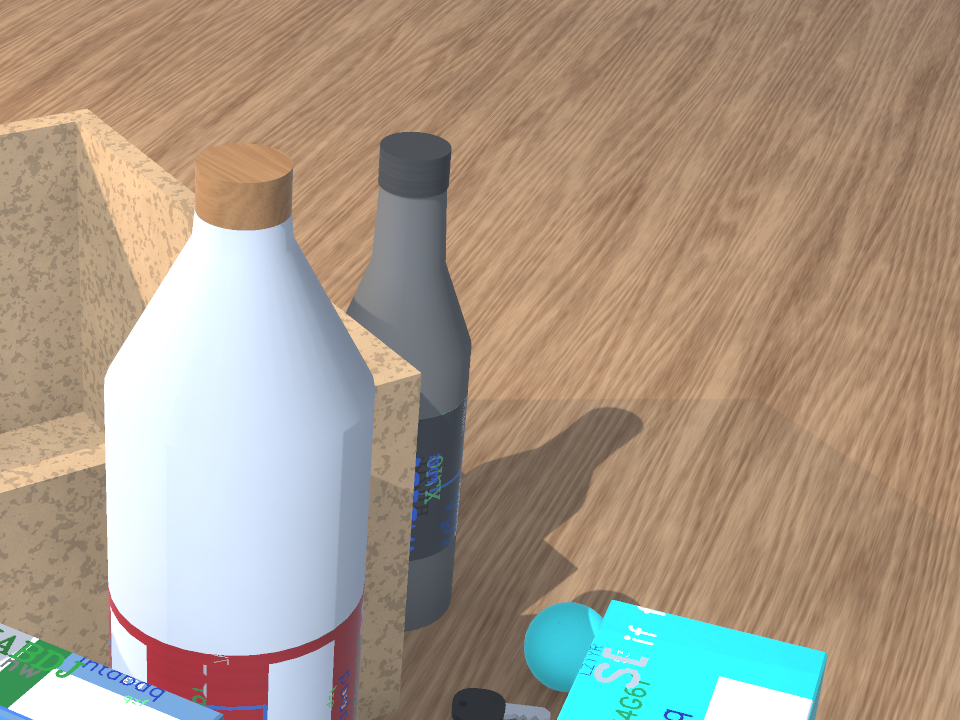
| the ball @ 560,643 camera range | 87.3 cm |
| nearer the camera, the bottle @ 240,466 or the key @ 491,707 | The bottle |
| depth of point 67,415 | 106.2 cm |
